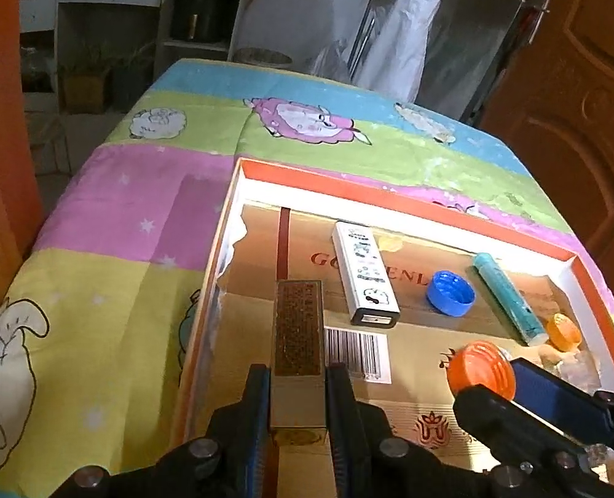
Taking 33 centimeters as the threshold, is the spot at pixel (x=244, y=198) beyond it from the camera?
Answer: No.
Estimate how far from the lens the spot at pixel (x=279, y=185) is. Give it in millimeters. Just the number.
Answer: 244
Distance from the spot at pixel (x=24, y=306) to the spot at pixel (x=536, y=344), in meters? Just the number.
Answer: 0.305
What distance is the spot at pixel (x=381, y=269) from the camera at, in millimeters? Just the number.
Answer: 215
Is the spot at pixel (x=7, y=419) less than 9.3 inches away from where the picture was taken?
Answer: Yes.
